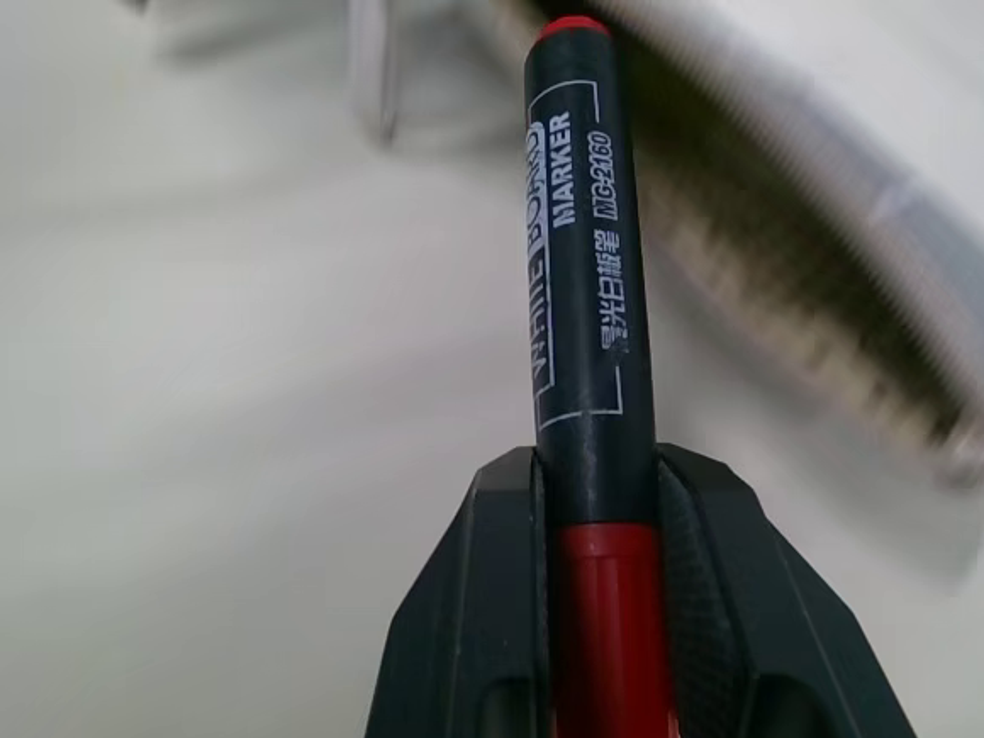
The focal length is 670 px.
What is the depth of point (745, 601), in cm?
6.3
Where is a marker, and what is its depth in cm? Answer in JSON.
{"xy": [616, 733], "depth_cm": 7.6}
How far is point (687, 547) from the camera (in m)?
0.074
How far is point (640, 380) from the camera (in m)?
0.094
